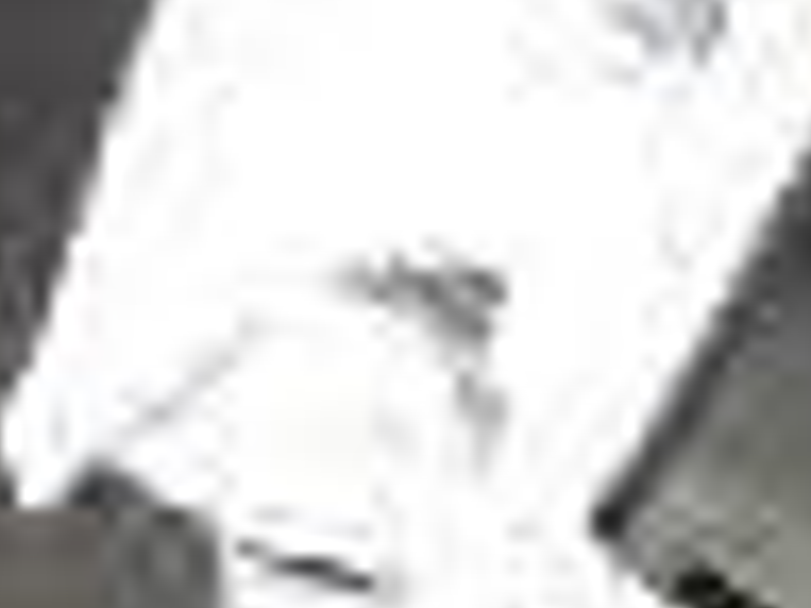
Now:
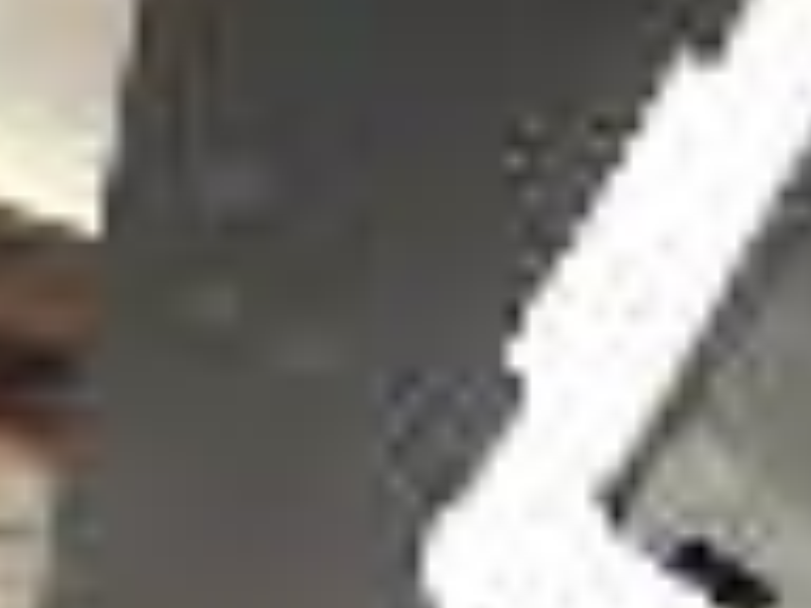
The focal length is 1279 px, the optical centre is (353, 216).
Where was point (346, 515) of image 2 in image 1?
out of view
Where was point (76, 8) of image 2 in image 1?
out of view
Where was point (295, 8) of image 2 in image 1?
out of view
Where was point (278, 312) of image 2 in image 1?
out of view
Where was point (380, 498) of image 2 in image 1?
out of view
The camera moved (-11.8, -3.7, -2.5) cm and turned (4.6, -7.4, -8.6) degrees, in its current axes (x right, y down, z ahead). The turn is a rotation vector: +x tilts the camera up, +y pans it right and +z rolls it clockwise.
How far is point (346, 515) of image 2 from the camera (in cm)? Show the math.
Match in image 1: out of view, so can't triangulate
Depth by eye ~ 58.5 cm
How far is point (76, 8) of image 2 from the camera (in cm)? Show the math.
Match in image 1: out of view, so can't triangulate
Depth by eye ~ 130.1 cm
